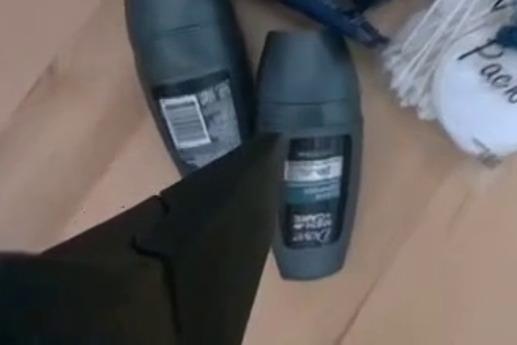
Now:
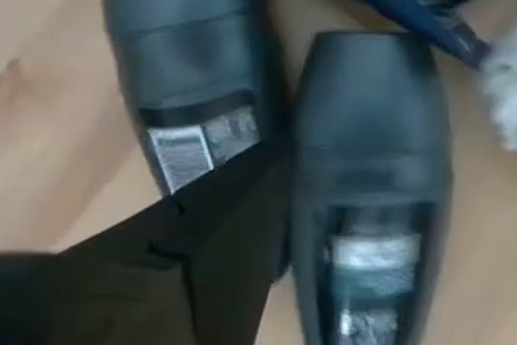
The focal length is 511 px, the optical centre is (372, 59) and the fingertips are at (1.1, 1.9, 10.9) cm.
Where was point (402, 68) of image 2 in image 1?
[326, 50]
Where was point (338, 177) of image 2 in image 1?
[286, 119]
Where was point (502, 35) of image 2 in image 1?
[394, 31]
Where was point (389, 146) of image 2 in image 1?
[319, 98]
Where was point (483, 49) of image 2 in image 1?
[381, 41]
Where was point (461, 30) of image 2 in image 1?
[365, 27]
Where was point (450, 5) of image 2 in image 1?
[358, 10]
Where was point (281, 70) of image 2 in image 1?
[245, 54]
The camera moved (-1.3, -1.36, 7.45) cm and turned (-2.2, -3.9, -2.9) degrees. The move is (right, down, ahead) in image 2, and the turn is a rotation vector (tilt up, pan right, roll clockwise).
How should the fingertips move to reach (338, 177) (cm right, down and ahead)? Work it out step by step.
In image 1: (286, 119)
Lens distortion: small
Without the rotation = (286, 119) rotated by (2.2, 3.9, 2.9) degrees = (319, 95)
Parallax in y = 95 - 177 = -82 px
Pixels from centre = 95 - 59 = 36 px
Depth = (focal length * move down - pixels from centre * move ahead) / parallax = (511 * (-1.36) - 36 * 7.45) / (-82) = (-694.96 - 268.2) / (-82) = -963.16 / (-82) = 11.7 cm
Right of the camera = (x - centre x) * depth / focal length = (338 - 372) * 11.7 / 511 = -0.8 cm
Down from the camera = (y - centre y) * depth / focal length = (177 - 59) * 11.7 / 511 = 2.7 cm
From the fingertips = (right, down, depth) - fingertips = (-0.8, 2.7, 11.7) - (1.1, 1.9, 10.9) = (-1.9, 0.8, 0.8) cm
Is that point where the fingertips would close? maybe
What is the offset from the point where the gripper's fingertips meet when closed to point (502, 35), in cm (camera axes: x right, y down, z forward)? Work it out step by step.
In image 1: (394, 31)
Lens distortion: small
Without the rotation = (394, 31) rotated by (2.2, 3.9, 2.9) degrees = (431, 13)
Parallax in x = 431 - 502 = -71 px
Pixels from centre = 431 - 372 = 59 px
Depth = (focal length * move right - pixels from centre * move ahead) / parallax = (511 * (-1.3) - 59 * 7.45) / (-71) = (-664.3 - 439.55) / (-71) = -1103.85 / (-71) = 15.5 cm
Right of the camera = (x - centre x) * depth / focal length = (502 - 372) * 15.5 / 511 = 3.9 cm
Down from the camera = (y - centre y) * depth / focal length = (35 - 59) * 15.5 / 511 = -0.7 cm
From the fingertips = (right, down, depth) - fingertips = (3.9, -0.7, 15.5) - (1.1, 1.9, 10.9) = (2.8, -2.6, 4.6) cm
Is that point where the fingertips would close? no
